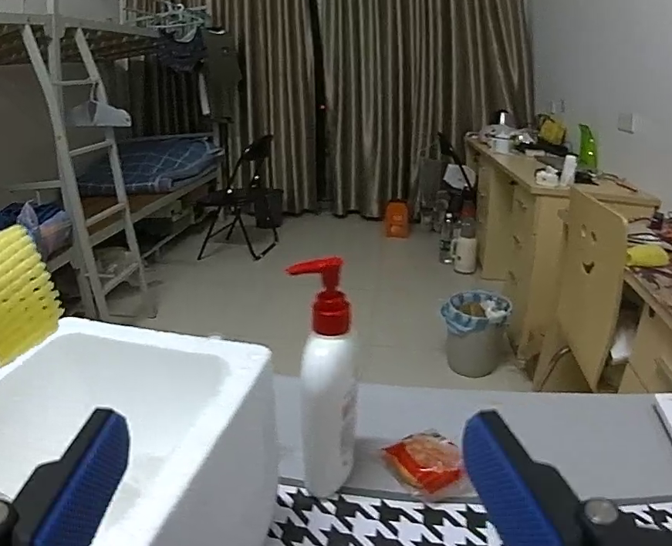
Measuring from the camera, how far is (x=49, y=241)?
1687 mm

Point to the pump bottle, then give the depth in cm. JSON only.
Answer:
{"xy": [329, 401], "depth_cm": 32.9}

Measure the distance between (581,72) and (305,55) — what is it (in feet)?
6.931

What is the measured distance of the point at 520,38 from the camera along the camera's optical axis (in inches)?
125.44

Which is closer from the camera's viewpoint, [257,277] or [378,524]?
[378,524]

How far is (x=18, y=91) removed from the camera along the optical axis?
2441 millimetres

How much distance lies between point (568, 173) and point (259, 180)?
2275 millimetres

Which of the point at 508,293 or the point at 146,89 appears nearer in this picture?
the point at 508,293

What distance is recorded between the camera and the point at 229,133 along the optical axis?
373.5cm

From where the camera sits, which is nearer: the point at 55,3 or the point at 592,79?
the point at 55,3

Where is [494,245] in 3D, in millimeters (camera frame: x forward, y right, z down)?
(2544, 884, -155)

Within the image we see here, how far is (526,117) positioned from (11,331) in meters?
3.822

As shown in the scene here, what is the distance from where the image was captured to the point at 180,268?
2.855 meters

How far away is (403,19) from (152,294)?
107.50 inches

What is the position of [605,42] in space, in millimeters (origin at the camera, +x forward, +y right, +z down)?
(1924, 1396, -1170)

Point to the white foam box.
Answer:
[171, 455]

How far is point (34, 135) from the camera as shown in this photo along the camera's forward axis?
8.705 ft

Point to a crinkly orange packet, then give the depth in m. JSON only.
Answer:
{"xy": [426, 459], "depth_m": 0.379}

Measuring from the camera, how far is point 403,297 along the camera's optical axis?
2.492 meters

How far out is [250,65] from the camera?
3.547 m
